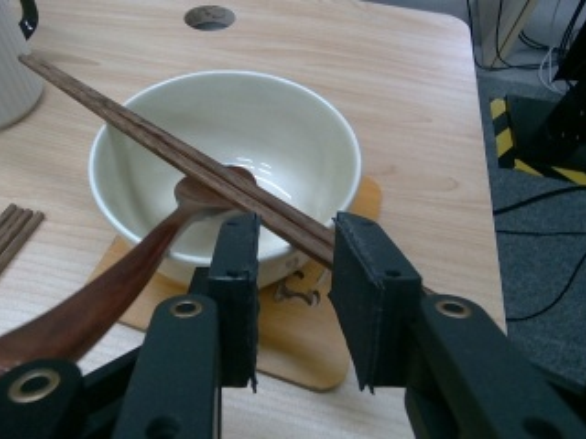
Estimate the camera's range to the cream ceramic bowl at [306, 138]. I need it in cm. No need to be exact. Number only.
22
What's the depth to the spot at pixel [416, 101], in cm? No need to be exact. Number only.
33
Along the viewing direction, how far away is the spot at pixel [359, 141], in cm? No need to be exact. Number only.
29
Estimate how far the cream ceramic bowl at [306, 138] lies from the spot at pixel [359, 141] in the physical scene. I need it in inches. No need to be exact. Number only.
3
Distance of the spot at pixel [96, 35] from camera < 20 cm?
no
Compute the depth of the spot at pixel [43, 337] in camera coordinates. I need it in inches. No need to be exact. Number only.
3
